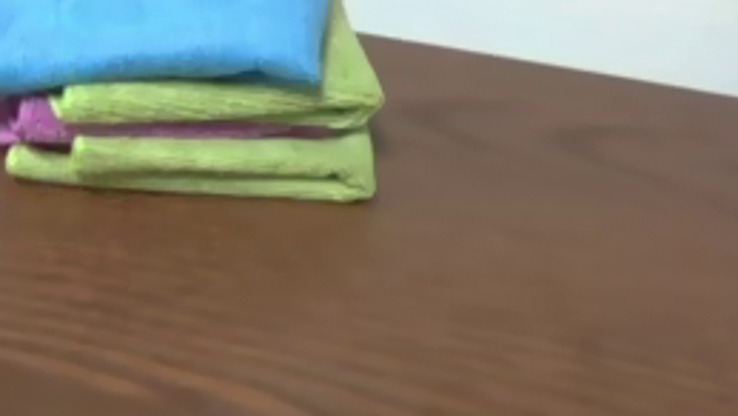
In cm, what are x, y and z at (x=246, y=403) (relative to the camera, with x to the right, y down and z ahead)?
(-4.3, 7.0, 32.6)

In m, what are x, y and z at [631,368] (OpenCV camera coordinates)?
(0.105, 0.065, 0.362)

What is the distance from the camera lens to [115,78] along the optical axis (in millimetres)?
398

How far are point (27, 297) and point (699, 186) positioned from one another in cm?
34.1

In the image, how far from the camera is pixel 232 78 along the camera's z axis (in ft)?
1.349

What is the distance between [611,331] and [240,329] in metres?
0.152

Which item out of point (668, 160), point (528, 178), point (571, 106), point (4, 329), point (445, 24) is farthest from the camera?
point (445, 24)

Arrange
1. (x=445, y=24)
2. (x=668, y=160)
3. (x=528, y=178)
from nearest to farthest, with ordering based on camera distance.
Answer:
1. (x=528, y=178)
2. (x=668, y=160)
3. (x=445, y=24)

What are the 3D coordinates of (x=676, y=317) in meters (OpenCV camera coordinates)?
(0.133, 0.048, 0.393)

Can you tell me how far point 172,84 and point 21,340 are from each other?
126 millimetres

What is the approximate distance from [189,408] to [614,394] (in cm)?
15.9

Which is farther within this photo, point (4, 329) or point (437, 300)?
point (437, 300)

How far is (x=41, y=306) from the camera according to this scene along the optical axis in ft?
1.182

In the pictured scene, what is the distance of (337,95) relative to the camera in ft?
1.406

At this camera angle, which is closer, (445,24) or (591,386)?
(591,386)

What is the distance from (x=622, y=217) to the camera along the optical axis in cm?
45.8

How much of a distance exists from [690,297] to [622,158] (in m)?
0.126

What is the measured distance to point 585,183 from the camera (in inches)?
19.07

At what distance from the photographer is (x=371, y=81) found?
0.442 meters

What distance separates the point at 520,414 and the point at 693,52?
1.225ft

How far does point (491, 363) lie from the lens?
0.358m

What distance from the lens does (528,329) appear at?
14.86 inches

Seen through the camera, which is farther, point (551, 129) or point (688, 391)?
point (551, 129)
